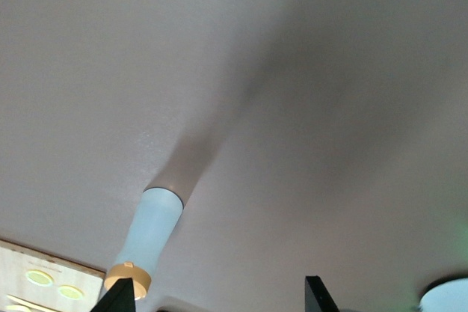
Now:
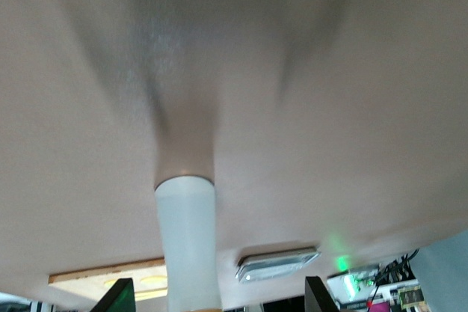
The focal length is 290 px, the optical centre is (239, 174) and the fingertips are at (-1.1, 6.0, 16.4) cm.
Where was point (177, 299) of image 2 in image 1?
[127, 255]
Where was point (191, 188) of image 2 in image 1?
[168, 202]
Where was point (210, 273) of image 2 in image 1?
[155, 255]
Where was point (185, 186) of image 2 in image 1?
[165, 198]
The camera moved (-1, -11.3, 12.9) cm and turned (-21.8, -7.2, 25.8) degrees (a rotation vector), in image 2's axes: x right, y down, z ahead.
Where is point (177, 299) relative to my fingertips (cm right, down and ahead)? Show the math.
Same point in image 1: (127, 255)
Lens distortion: small
With the camera's turn undone = (127, 255) rotated by (21.8, 7.2, -25.8) degrees = (190, 174)
Disparity in y = 174 - 299 = -125 px
Pixels from centre = 174 - 174 = 0 px
Depth = (focal length × move down - pixels from centre × move ahead) / disparity = (290 × (-11.3) - 0 × 12.9) / (-125) = (-3277 - 0) / (-125) = -3277 / (-125) = 26.2 cm
Right of the camera = (x - centre x) × depth / focal length = (177 - 239) × 26.2 / 290 = -5.6 cm
Down from the camera = (y - centre y) × depth / focal length = (299 - 174) × 26.2 / 290 = 11.3 cm
From the fingertips = (right, down, depth) - fingertips = (-5.6, 11.3, 26.2) - (-1.1, 6.0, 16.4) = (-4.5, 5.3, 9.8) cm
If I closed now, would that point be between the fingertips? no
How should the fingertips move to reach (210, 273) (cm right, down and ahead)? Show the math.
Same point in image 1: (155, 255)
Lens distortion: small
With the camera's turn undone = (155, 255) rotated by (21.8, 7.2, -25.8) degrees = (212, 164)
Disparity in y = 164 - 273 = -109 px
Pixels from centre = 164 - 174 = -10 px
Depth = (focal length × move down - pixels from centre × move ahead) / disparity = (290 × (-11.3) - (-10) × 12.9) / (-109) = (-3277 - (-129)) / (-109) = -3148 / (-109) = 28.9 cm
Right of the camera = (x - centre x) × depth / focal length = (210 - 239) × 28.9 / 290 = -2.9 cm
Down from the camera = (y - centre y) × depth / focal length = (273 - 174) × 28.9 / 290 = 9.9 cm
From the fingertips = (right, down, depth) - fingertips = (-2.9, 9.9, 28.9) - (-1.1, 6.0, 16.4) = (-1.8, 3.9, 12.5) cm
If I closed now, would that point be between the fingertips? no
